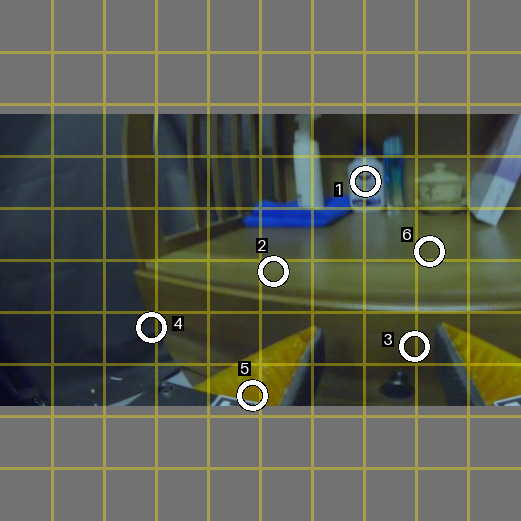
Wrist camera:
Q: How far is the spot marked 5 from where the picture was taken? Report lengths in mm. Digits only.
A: 104
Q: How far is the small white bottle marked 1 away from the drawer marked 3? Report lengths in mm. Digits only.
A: 357
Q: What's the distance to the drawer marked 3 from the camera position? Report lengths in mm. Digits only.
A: 162
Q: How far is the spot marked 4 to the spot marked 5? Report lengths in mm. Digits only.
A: 1205
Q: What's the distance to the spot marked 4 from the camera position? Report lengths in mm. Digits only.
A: 1171
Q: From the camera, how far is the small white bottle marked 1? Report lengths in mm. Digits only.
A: 437
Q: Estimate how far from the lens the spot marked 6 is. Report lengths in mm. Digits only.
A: 228
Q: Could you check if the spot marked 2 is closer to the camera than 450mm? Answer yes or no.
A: yes
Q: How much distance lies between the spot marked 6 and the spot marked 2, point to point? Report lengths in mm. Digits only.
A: 138
